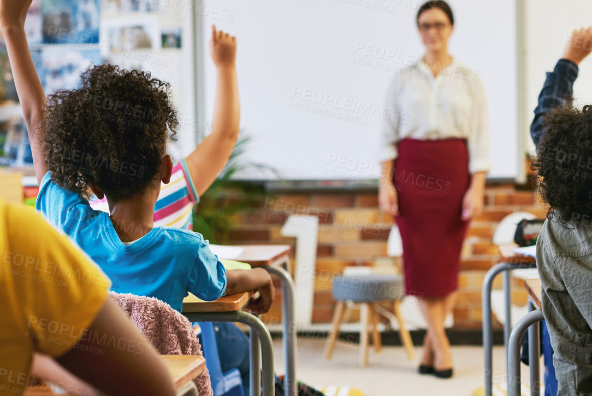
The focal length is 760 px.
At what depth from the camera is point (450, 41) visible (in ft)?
13.4

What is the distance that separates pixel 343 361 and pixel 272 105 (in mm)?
1441

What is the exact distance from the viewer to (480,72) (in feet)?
13.3

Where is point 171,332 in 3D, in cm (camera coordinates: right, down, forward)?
(-19, 21, 117)

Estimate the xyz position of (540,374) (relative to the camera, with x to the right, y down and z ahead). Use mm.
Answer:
(574, 415, 1756)

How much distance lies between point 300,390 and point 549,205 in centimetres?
122

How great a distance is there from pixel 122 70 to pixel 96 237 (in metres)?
0.32

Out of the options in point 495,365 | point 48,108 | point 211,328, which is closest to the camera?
point 48,108

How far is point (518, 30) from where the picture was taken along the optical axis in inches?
159

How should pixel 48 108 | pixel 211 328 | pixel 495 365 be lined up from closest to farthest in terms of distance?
1. pixel 48 108
2. pixel 211 328
3. pixel 495 365

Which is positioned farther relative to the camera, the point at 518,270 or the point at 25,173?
the point at 25,173

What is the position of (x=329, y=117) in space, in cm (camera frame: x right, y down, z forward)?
(18, -44, 420)

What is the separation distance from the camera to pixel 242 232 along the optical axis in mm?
4281

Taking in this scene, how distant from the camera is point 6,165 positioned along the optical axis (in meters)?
4.31

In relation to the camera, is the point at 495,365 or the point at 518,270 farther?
the point at 495,365

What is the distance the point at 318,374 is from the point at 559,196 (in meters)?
2.43

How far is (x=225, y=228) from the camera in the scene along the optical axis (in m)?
4.10

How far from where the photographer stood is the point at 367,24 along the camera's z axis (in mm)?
4151

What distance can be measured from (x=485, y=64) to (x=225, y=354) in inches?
102

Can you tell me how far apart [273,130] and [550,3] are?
1.62 metres

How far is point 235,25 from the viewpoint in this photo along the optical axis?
4219 millimetres

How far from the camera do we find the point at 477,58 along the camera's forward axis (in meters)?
4.06
